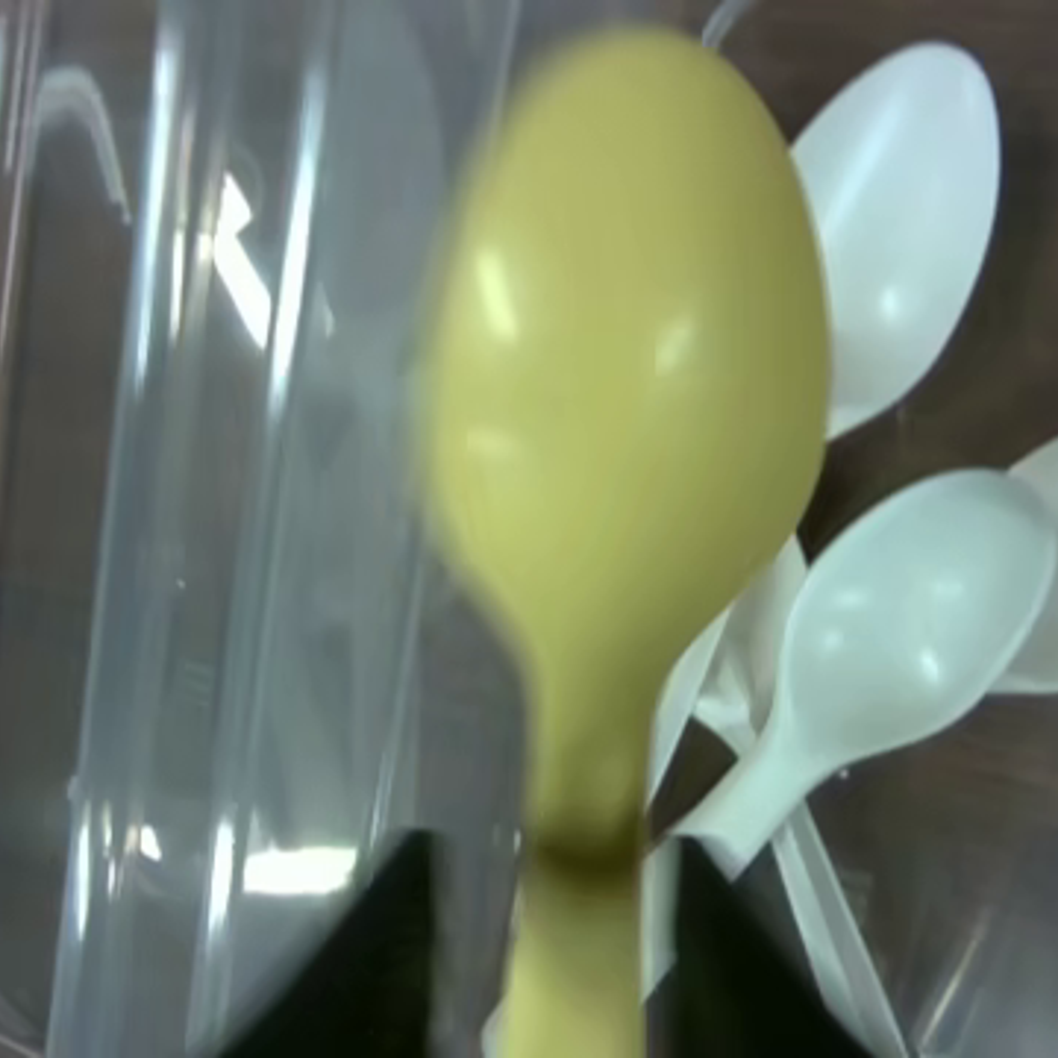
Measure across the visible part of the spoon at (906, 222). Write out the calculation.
Real size ≈ 4.8 cm
Endpoints: (886, 61), (926, 370)
Size in pixels = √((926 - 886)² + (370 - 61)²) = 312 px
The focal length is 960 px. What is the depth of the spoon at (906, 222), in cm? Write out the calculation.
Depth = focal length · real size / size in pixels = 960 · 4.8 / 312 = 14.8 cm
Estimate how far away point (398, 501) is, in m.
0.200
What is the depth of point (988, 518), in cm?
15.0
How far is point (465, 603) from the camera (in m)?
0.198
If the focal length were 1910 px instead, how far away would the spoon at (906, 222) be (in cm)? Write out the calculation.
Depth = focal length · real size / size in pixels = 1910 · 4.8 / 312 = 29.4 cm
